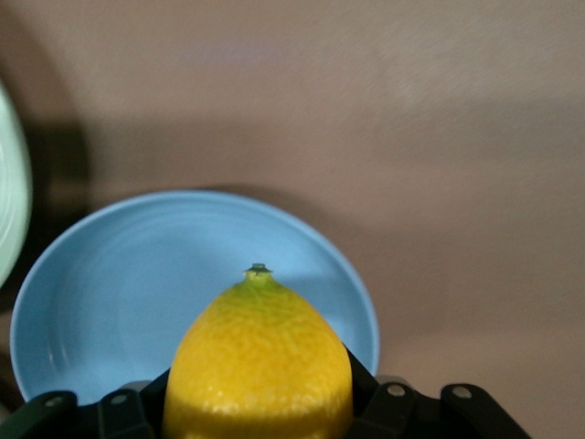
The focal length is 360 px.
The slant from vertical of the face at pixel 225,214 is 61°.
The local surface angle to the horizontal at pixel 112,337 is 10°.
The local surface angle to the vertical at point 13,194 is 66°.
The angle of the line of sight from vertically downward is 18°.
